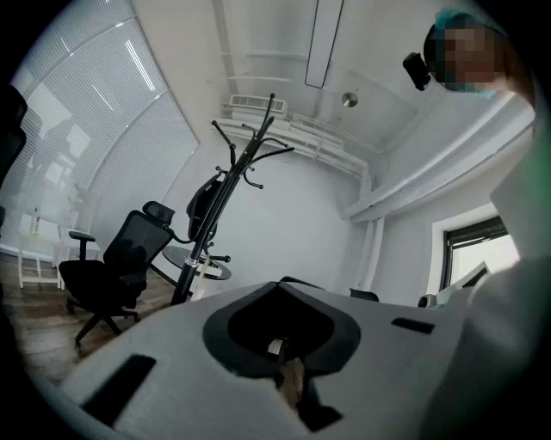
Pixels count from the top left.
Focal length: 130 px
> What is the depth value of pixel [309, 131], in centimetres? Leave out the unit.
176.4
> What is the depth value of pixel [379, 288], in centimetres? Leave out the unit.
114.3
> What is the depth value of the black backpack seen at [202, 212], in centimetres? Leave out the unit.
43.0
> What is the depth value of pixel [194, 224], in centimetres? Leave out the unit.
39.4
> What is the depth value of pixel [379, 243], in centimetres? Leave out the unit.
130.0
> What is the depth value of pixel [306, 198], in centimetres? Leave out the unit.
195.8
